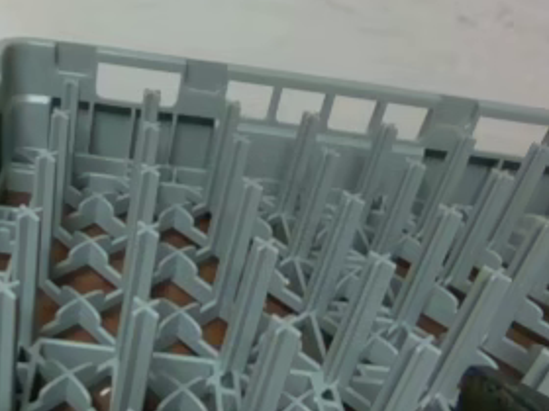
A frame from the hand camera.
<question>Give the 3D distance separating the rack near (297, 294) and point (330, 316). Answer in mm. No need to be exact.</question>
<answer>Looks like 25mm.</answer>
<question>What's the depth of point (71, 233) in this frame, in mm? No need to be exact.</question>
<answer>Around 384mm.</answer>
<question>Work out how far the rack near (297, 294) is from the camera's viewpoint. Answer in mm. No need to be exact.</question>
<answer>I'd say 394mm.</answer>
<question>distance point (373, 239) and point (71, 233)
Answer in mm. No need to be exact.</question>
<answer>Around 199mm.</answer>
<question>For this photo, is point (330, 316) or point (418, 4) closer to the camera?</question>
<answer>Point (330, 316), I think.</answer>
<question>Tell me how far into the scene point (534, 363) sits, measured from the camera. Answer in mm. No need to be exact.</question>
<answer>Around 380mm.</answer>
